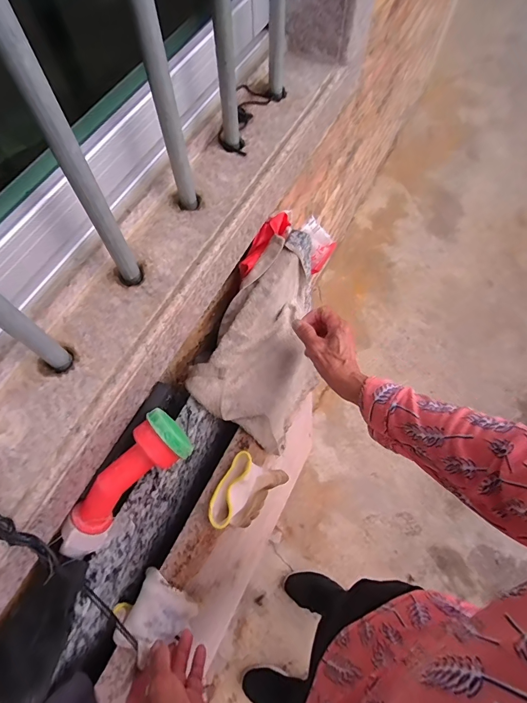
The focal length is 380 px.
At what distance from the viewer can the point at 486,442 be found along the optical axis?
1.136 ft

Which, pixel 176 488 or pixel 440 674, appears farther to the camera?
pixel 176 488

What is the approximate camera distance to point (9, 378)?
369mm

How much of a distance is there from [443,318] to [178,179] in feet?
4.068

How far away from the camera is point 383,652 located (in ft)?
1.130

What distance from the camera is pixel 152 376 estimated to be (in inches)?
16.93

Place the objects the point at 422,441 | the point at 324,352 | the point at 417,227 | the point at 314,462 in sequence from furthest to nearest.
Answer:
the point at 417,227 → the point at 314,462 → the point at 324,352 → the point at 422,441

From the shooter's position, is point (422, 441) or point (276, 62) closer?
point (422, 441)

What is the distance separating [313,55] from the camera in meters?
0.588

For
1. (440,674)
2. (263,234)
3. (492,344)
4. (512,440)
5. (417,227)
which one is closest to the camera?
(440,674)

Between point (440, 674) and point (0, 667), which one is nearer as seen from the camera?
point (440, 674)

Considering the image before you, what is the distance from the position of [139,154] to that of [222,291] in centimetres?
22.2

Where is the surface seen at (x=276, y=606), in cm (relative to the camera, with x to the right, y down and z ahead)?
(3.6, 69.4, 103.0)

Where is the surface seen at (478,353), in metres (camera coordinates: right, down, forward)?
(0.777, 0.008, 1.367)

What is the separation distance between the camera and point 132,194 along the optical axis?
1.425ft

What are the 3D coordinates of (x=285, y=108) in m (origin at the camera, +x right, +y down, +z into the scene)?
(0.032, -0.348, 0.541)

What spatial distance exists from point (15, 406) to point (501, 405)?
140.7 cm

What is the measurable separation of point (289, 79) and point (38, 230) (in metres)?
0.448

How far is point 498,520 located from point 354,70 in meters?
0.680

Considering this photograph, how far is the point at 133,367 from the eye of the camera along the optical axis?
38.5 cm

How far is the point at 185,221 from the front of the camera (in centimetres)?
45.7

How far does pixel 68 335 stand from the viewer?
39.3cm

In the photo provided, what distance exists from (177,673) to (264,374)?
0.356m
